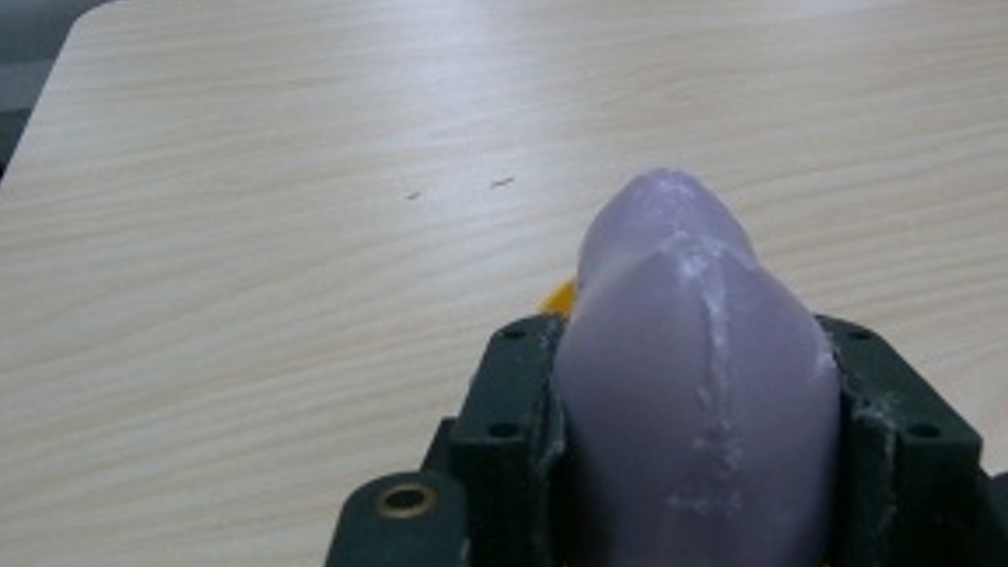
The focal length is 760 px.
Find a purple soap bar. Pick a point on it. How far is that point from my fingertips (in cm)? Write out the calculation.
Where the fingertips would meet: at (684, 372), depth ≈ 11.4 cm
Purple soap bar: at (698, 390), depth ≈ 7.2 cm
Ahead = object depth - fingertip depth = 7.2 - 11.4 = -4.2 cm
Right of the fingertips ≈ -0.2 cm
Down from the fingertips ≈ -0.1 cm
Distance = sqrt(ahead^2 + right^2 + down^2) = sqrt((-4.2)^2 + (-0.2)^2 + (-0.1)^2) = 4.2 cm
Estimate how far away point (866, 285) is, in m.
0.253
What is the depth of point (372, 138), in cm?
30.6
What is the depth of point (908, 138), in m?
0.308
